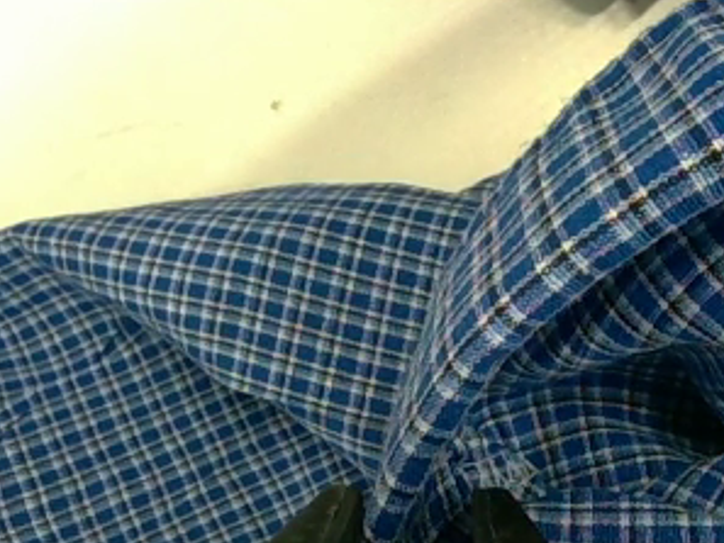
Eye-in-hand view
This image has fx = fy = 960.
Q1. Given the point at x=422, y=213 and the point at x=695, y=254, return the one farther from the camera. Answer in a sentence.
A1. Comparing the point at x=422, y=213 with the point at x=695, y=254, the object at greater depth is the point at x=422, y=213.

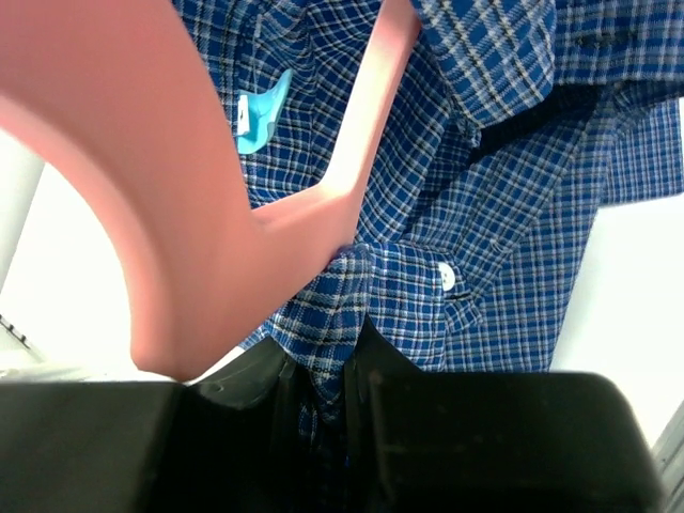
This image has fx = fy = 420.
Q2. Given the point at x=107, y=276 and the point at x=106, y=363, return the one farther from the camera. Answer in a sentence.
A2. Comparing the point at x=107, y=276 with the point at x=106, y=363, the object at greater depth is the point at x=107, y=276.

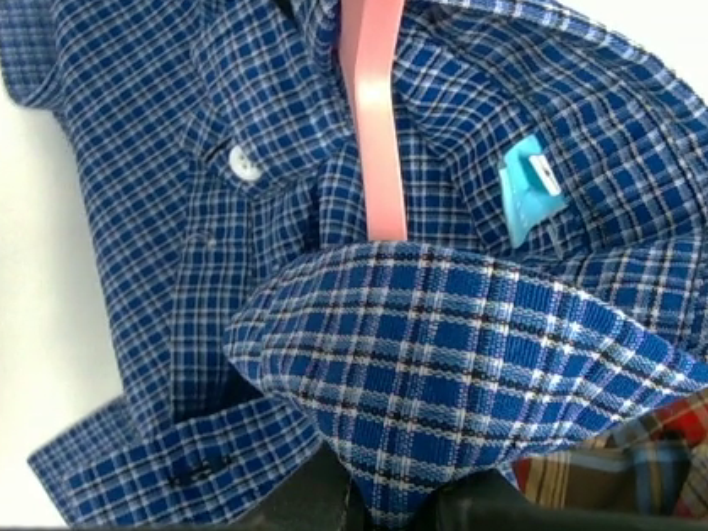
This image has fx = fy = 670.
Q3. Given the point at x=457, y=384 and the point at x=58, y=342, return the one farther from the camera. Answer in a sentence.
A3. Comparing the point at x=457, y=384 with the point at x=58, y=342, the object at greater depth is the point at x=58, y=342.

